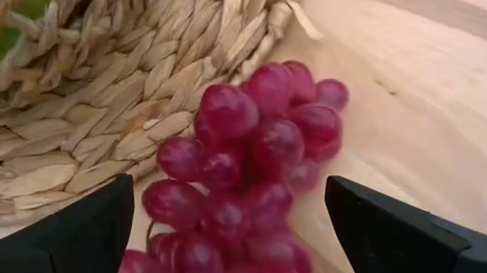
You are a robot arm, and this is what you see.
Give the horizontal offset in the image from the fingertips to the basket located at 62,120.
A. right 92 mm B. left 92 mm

B

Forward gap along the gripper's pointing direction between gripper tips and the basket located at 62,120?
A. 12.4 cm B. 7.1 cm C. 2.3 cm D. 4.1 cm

B

